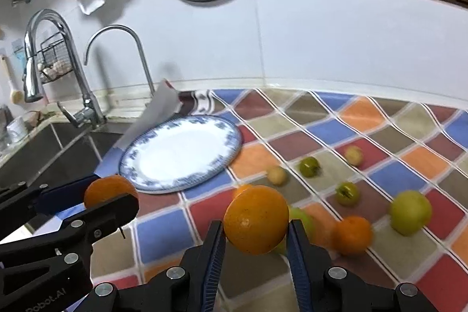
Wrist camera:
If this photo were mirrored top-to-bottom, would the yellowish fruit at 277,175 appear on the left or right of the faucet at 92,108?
right
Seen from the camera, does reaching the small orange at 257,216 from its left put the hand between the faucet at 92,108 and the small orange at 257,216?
yes
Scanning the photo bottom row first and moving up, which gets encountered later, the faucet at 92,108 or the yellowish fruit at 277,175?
the faucet
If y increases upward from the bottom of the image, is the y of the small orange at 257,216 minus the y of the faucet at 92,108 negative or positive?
negative
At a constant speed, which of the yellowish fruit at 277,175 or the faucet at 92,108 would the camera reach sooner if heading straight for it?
the yellowish fruit
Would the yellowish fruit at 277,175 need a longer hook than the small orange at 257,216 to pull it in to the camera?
yes
